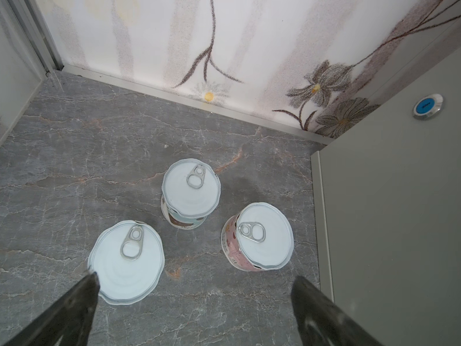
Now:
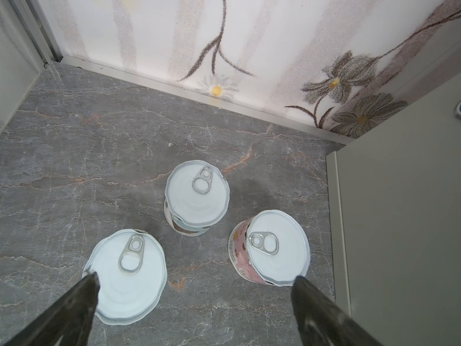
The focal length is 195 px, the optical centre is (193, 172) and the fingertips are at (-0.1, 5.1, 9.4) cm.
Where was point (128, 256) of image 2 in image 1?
[129, 245]
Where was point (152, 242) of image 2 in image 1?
[151, 232]
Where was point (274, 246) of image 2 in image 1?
[261, 234]
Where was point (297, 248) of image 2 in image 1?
[282, 235]
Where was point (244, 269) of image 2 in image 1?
[235, 258]
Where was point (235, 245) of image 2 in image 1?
[227, 236]
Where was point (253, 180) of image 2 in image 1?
[243, 178]
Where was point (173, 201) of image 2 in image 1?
[169, 195]
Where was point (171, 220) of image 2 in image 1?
[168, 214]
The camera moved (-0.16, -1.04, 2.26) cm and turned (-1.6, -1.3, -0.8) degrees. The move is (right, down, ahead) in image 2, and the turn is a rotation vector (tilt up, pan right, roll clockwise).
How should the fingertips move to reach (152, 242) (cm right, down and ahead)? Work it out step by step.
Match in image 1: (151, 232)
Lens distortion: small
With the camera's turn undone = (151, 232) rotated by (1.6, 1.3, 0.8) degrees = (155, 225)
Disparity in y = 225 - 242 = -17 px
Pixels from centre = 225 - 172 = 53 px
Depth = (focal length * move down - pixels from centre * move ahead) / disparity = (195 * (-1.04) - 53 * 2.26) / (-17) = (-202.8 - 119.78) / (-17) = -322.58 / (-17) = 19.0 cm
Right of the camera: about -4.0 cm
Down from the camera: about 6.4 cm
From the fingertips = (right, down, depth) - fingertips = (-4.0, 6.4, 19.0) - (-0.1, 5.1, 9.4) = (-3.9, 1.3, 9.6) cm
Would closing now pinch that exact spot? no
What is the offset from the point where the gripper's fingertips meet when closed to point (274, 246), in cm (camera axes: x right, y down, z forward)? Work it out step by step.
Match in image 1: (261, 234)
Lens distortion: small
With the camera's turn undone = (261, 234) rotated by (1.6, 1.3, 0.8) degrees = (265, 230)
Disparity in y = 230 - 246 = -16 px
Pixels from centre = 230 - 172 = 58 px
Depth = (focal length * move down - pixels from centre * move ahead) / disparity = (195 * (-1.04) - 58 * 2.26) / (-16) = (-202.8 - 131.08) / (-16) = -333.88 / (-16) = 20.9 cm
Right of the camera: about 8.6 cm
Down from the camera: about 7.4 cm
From the fingertips = (right, down, depth) - fingertips = (8.6, 7.4, 20.9) - (-0.1, 5.1, 9.4) = (8.7, 2.3, 11.5) cm
Would closing now pinch that exact spot? no
